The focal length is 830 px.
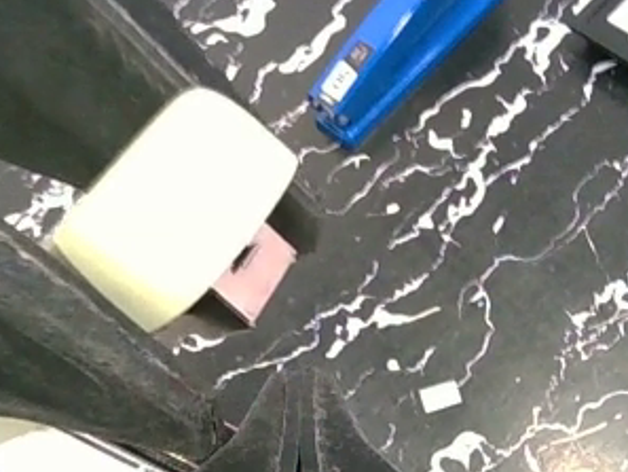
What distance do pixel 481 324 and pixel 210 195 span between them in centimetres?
35.7

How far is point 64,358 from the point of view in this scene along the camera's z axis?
0.094 metres

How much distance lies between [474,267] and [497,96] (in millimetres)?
106

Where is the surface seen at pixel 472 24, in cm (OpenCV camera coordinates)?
(9.4, -12.5, 50.0)

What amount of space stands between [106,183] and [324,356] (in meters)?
0.359

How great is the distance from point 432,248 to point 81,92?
0.351m

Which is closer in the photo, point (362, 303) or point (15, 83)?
point (15, 83)

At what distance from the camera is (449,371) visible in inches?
16.75

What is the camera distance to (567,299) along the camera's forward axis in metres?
0.425

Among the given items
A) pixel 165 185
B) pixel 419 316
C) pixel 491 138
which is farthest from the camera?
pixel 491 138

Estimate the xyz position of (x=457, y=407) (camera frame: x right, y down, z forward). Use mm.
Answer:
(73, 87, 417)

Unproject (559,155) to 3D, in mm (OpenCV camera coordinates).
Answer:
(134, -44, 458)

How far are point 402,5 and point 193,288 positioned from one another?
39.9cm

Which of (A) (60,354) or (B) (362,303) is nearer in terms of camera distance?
(A) (60,354)

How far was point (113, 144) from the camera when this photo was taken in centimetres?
12.5

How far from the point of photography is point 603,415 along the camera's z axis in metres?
0.398

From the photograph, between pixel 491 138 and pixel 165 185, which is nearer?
pixel 165 185

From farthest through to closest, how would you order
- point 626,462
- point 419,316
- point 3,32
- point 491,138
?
point 491,138, point 419,316, point 626,462, point 3,32

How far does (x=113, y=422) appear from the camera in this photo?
4.09 inches

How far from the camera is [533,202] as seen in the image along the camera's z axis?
451 millimetres

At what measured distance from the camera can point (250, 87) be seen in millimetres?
528

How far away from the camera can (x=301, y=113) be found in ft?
1.676

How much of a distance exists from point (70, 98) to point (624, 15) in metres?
0.407
